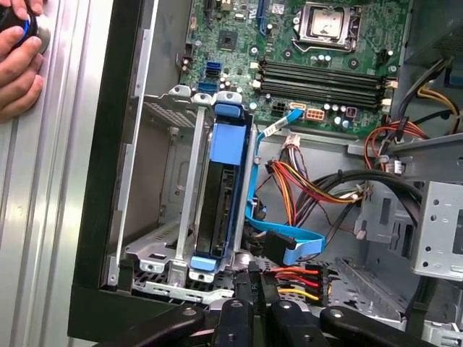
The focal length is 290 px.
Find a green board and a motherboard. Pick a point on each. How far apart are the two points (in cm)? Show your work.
Green board: at (383, 22), depth ≈ 32.7 cm
Motherboard: at (322, 58), depth ≈ 32.5 cm
Difference in the image plane ≈ 8.4 cm
Depth difference = 32.7 - 32.5 = 0.2 cm
Distance = sqrt(difference in the image plane^2 + depth difference^2) = sqrt(8.4^2 + 0.2^2) = 8.4 cm
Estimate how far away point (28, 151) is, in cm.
37.3
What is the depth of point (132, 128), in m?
0.19
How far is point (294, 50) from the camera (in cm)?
33.4
